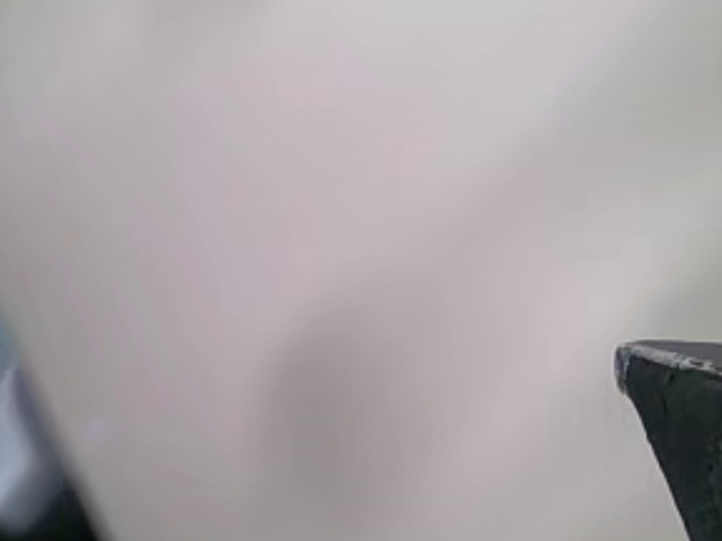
Looking at point (622, 290) and point (172, 162), the one further back is point (172, 162).
For point (119, 308) versus point (449, 330), closer to the camera is point (449, 330).
Point (23, 351) is more remote from the camera than point (265, 489) by 35 millimeters.
The distance between the lens and point (91, 205) is 210 millimeters.
